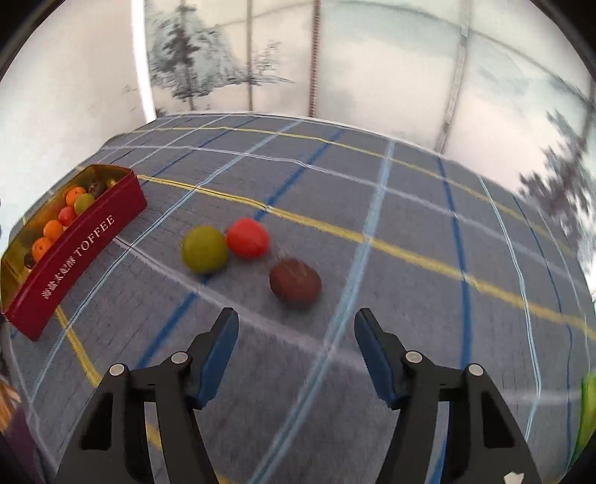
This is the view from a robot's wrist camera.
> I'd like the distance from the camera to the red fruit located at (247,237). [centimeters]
17.1 cm.
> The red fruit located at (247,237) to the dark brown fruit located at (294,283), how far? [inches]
2.1 in.
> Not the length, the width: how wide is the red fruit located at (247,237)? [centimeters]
3.4 cm.
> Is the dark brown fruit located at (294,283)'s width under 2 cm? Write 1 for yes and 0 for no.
0
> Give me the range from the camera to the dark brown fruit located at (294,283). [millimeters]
145 mm.
